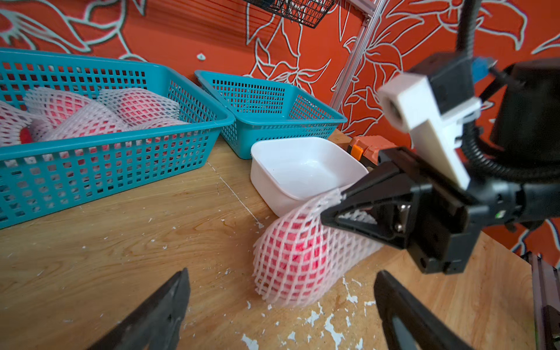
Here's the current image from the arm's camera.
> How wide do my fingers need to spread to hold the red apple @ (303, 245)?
~60 mm.
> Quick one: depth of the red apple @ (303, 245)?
~172 mm.
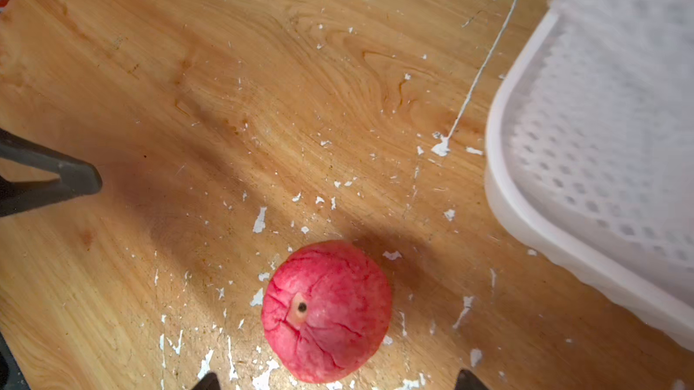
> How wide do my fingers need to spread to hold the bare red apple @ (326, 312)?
~65 mm.
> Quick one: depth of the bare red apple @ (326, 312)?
~136 mm.
